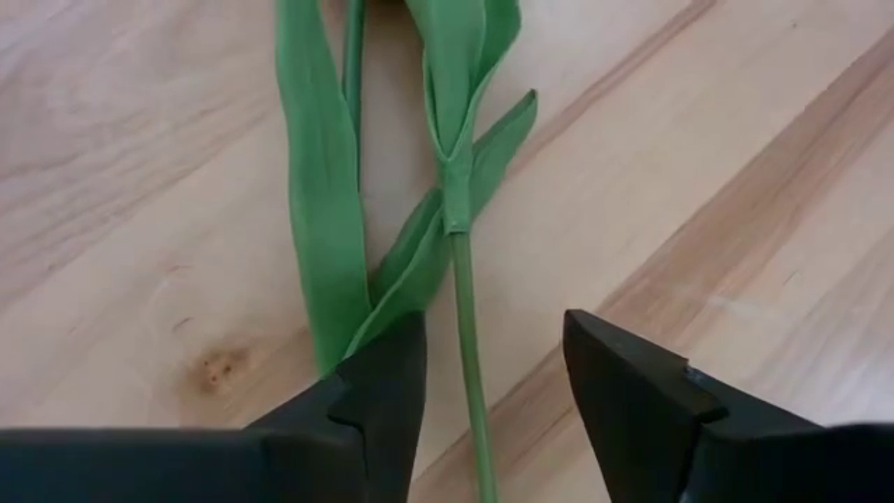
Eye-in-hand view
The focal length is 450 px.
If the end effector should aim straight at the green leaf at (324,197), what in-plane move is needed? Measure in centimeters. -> left by 3.9, then up by 3.3
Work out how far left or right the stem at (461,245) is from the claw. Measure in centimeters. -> left by 0.7
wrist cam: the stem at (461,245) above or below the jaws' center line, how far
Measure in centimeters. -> up by 2.0
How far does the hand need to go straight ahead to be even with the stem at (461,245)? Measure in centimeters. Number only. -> 1.0
